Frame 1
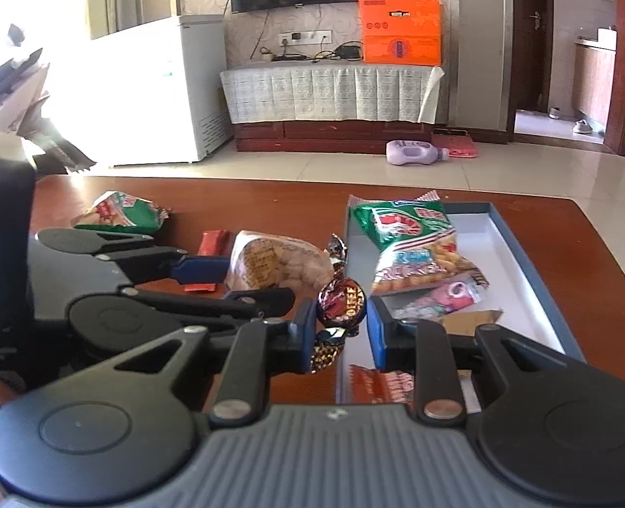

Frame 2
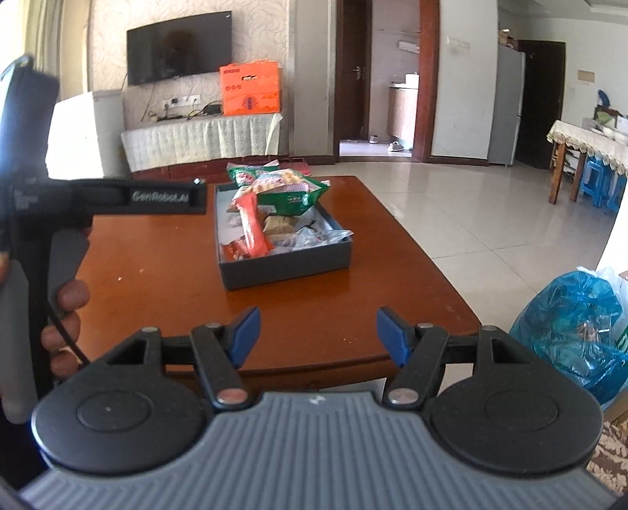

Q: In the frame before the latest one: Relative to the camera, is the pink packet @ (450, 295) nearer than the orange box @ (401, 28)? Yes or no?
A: Yes
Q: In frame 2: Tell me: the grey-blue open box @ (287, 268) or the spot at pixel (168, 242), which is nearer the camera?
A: The grey-blue open box @ (287, 268)
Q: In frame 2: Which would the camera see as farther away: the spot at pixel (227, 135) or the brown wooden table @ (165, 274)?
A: The spot at pixel (227, 135)
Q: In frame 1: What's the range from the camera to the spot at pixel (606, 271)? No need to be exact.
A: 31 cm
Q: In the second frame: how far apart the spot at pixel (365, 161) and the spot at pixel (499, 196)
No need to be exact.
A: 129 cm
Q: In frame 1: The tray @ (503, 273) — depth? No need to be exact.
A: 33 cm
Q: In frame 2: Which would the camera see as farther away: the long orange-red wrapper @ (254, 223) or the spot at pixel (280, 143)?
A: The spot at pixel (280, 143)
